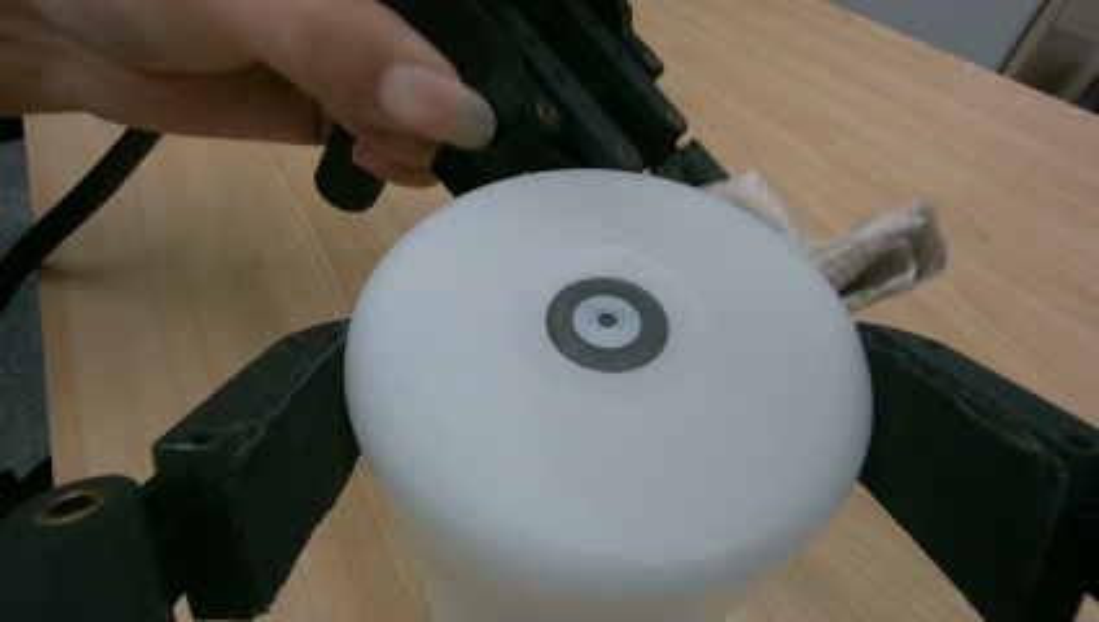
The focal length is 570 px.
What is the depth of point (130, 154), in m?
0.221
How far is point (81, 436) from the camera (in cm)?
20.5
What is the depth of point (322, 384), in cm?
7.7
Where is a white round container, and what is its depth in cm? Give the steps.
Location: (607, 379)
Edge pixels: (348, 396), (869, 396)
Apparent size = 869 - 348 = 521 px
Physical size ≈ 6.9 cm
Depth = focal length × physical size / apparent size = 570 × 6.9 / 521 = 7.5 cm
